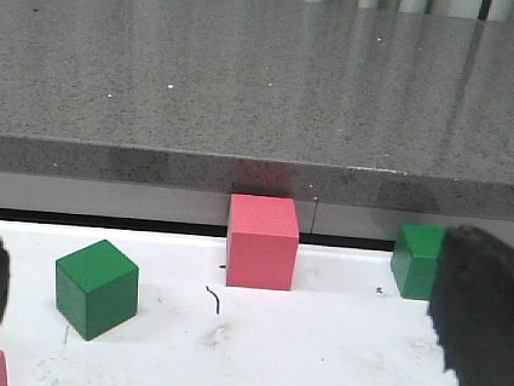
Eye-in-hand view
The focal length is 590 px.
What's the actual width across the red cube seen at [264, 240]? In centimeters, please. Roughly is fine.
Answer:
6 centimeters.
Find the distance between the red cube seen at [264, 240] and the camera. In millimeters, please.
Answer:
510 millimeters.
